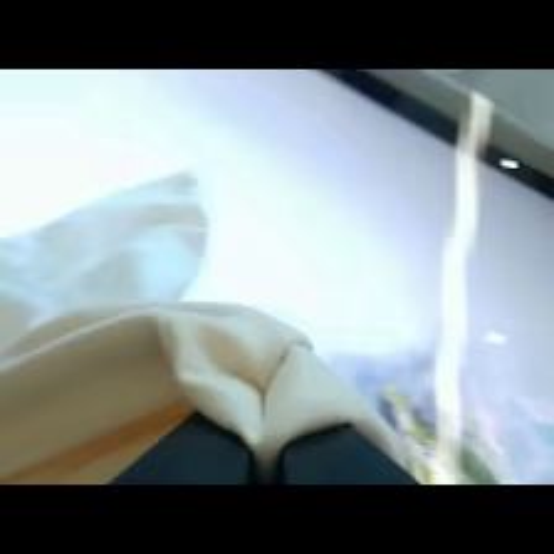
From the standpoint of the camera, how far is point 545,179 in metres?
1.010

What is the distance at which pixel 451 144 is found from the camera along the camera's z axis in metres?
0.933

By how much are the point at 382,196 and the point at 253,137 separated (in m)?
0.199

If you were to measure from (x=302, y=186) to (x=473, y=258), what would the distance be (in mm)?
287

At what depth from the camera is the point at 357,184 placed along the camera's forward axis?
0.812 metres

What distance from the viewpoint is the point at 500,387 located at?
813 mm

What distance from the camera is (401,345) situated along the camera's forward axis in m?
0.762

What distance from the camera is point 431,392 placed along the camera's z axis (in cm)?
75.9

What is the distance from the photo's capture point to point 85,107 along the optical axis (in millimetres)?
682

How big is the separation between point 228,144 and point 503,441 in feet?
1.730

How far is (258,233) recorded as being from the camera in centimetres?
71.6

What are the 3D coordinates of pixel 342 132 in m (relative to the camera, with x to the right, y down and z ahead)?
(0.119, -0.218, 0.839)

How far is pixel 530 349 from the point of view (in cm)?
86.1

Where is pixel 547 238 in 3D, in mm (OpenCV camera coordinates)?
(466, -77, 954)

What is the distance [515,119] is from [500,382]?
49.0 centimetres

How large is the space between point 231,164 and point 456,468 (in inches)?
18.47

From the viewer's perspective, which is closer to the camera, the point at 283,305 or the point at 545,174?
the point at 283,305

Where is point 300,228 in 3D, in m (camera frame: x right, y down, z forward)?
(0.053, -0.073, 0.746)

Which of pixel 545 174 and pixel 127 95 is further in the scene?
pixel 545 174

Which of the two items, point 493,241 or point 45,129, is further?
point 493,241

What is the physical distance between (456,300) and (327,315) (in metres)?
0.216
